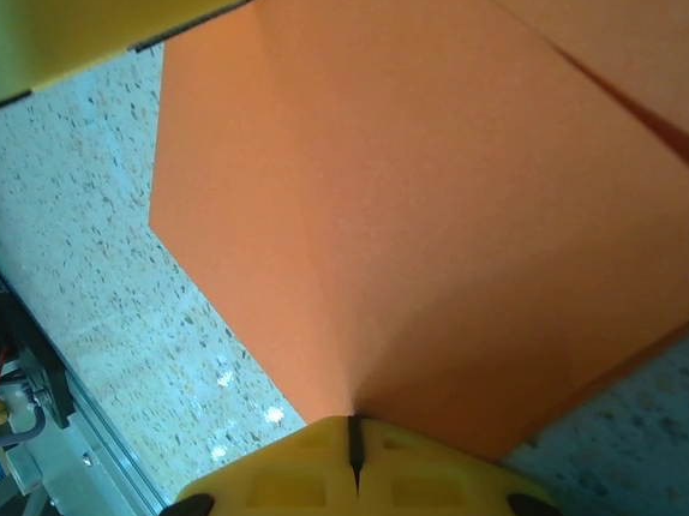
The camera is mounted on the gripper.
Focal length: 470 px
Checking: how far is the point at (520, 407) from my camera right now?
65 mm
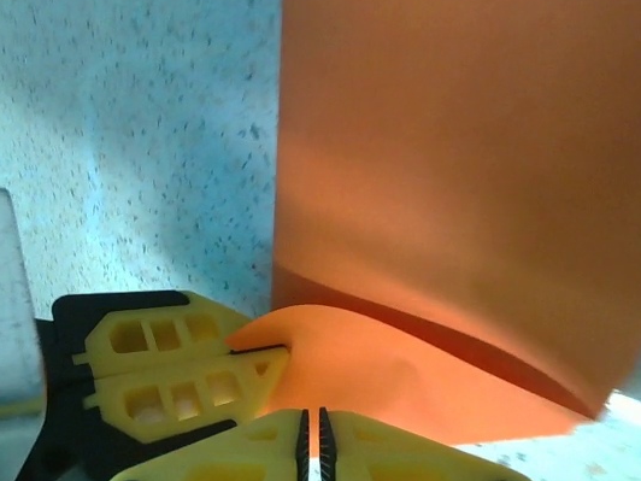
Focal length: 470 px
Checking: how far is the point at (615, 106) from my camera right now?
85 mm
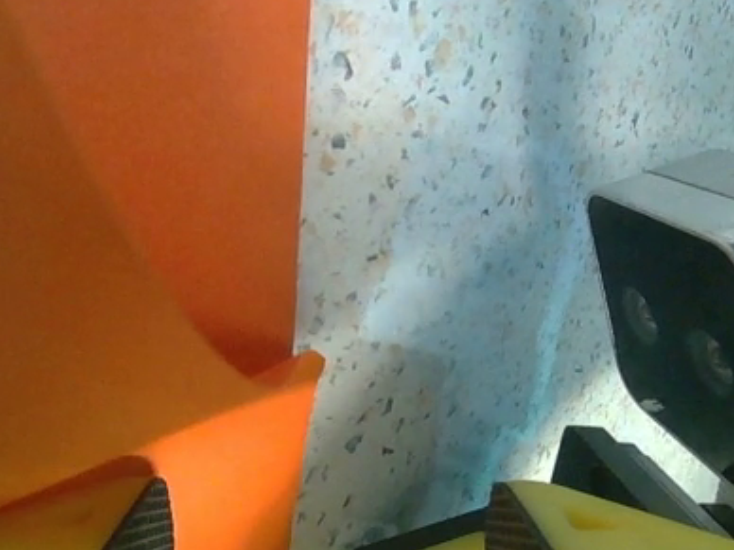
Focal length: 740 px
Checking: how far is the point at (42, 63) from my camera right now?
66 mm
